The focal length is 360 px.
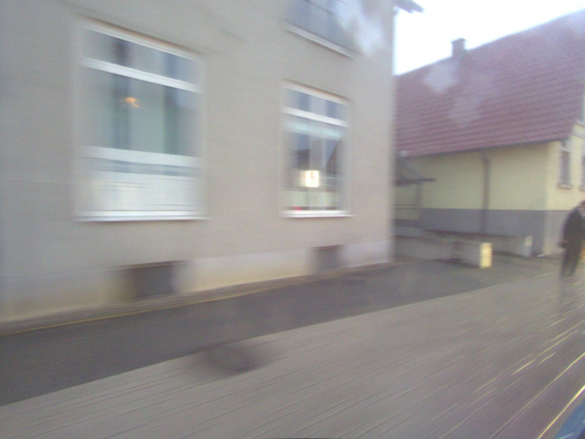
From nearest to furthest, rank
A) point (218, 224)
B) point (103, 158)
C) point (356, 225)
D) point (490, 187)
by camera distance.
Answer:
point (103, 158)
point (218, 224)
point (356, 225)
point (490, 187)

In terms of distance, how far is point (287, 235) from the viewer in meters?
6.88

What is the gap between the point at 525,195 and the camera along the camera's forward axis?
40.1 feet

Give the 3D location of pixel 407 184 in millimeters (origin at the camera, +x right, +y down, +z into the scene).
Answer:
(5210, -1496, 16165)

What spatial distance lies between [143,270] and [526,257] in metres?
10.5

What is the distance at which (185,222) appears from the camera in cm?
558

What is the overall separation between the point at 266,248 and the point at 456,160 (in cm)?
1080

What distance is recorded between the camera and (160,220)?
533cm

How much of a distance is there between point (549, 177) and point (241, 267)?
36.2ft

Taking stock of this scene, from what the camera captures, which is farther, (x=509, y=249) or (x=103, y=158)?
(x=509, y=249)

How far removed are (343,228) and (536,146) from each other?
8593 mm

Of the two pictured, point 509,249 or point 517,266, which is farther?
point 509,249

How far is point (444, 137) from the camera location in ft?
49.5

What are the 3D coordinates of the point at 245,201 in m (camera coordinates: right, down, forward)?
(-0.80, -0.31, 6.27)

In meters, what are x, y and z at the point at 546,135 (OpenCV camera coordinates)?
(8.20, -2.60, 11.41)

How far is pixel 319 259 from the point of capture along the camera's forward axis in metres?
7.69

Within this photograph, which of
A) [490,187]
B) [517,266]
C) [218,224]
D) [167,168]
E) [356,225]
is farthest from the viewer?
[490,187]

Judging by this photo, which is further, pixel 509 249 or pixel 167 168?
pixel 509 249

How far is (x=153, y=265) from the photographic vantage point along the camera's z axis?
5427 millimetres

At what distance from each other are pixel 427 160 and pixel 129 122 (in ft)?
42.6

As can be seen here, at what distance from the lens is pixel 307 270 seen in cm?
723

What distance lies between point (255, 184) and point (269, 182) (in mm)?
289

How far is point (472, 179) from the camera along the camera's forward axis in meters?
13.8
